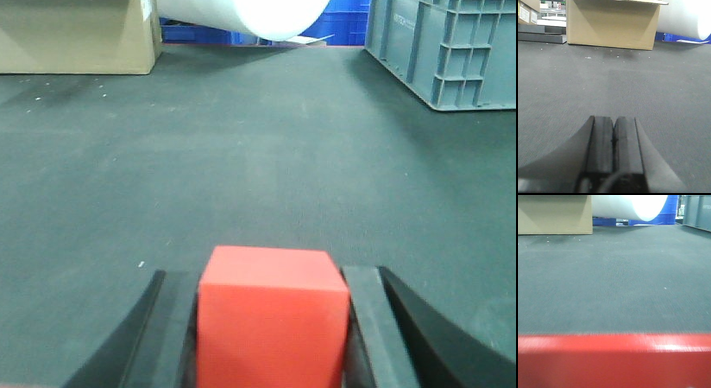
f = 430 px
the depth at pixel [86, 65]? around 107.9 cm
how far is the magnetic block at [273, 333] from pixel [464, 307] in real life around 39.9 cm
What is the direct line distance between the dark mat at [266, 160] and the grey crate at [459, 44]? around 42.5 cm
